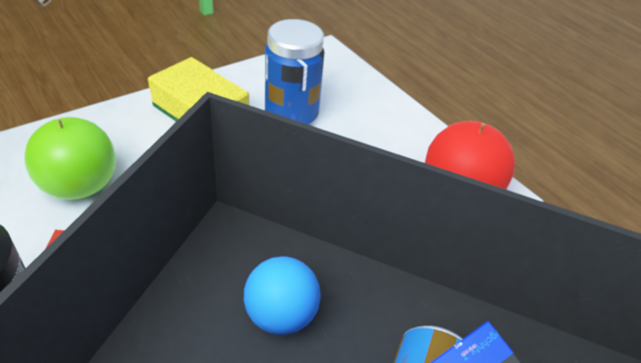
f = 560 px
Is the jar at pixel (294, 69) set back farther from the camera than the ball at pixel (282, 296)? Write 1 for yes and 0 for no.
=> 1
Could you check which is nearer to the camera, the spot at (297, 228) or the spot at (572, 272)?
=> the spot at (572, 272)
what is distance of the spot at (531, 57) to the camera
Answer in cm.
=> about 208 centimetres
